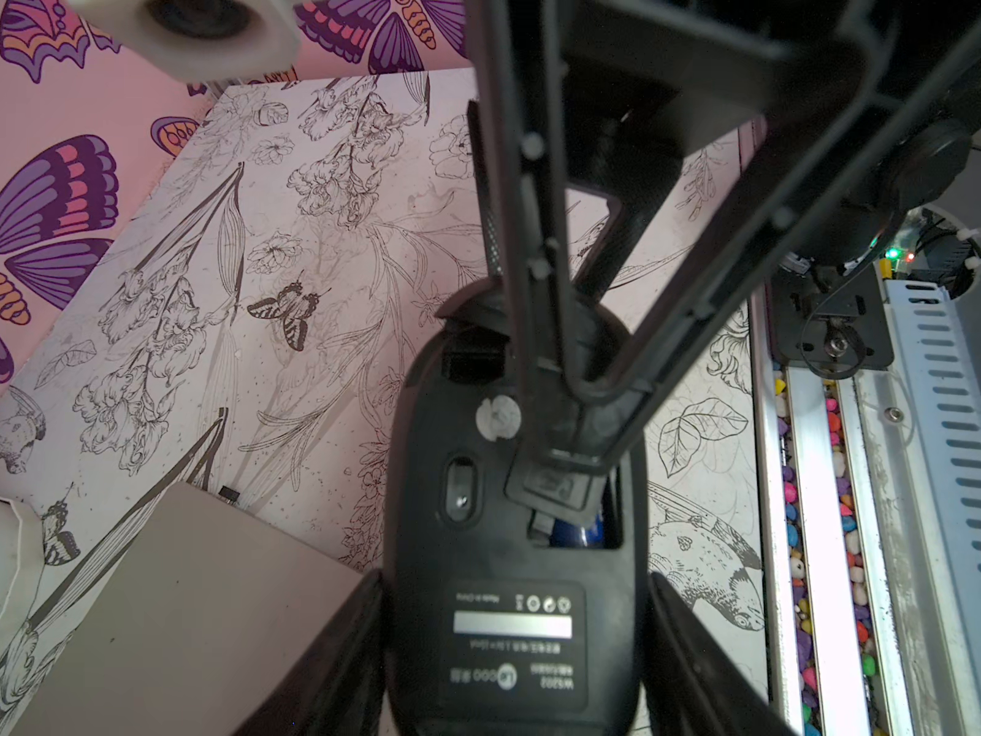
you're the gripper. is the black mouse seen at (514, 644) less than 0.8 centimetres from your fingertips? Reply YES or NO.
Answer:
NO.
